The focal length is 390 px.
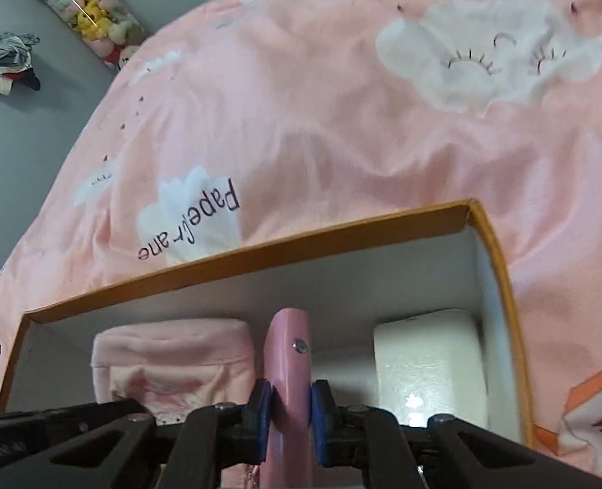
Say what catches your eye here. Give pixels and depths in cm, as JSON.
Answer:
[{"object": "box", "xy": [494, 251], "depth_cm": 12.5}, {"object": "white block", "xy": [429, 362], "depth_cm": 19.0}, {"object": "flat pink case", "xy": [287, 358], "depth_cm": 14.0}]

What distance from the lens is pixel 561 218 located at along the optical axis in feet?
0.609

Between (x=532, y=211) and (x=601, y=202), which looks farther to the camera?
(x=532, y=211)

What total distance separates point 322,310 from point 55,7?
206.8cm

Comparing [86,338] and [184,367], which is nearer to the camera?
[184,367]

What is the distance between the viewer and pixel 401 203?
248mm

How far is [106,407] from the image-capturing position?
0.153 meters

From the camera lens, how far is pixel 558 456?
135 mm

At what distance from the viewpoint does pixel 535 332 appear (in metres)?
0.167

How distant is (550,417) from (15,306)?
654mm

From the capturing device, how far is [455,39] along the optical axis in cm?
31.6

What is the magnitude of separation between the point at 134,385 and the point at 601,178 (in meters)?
0.279

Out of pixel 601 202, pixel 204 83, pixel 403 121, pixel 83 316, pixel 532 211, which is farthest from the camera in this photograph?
pixel 204 83

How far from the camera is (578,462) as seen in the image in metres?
0.128

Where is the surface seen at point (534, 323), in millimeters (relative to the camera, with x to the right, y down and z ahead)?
(116, 35, 169)

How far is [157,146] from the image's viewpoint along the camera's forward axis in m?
0.392

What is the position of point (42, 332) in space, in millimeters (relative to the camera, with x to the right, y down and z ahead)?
(-191, 59, 242)

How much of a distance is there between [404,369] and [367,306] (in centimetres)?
3.9
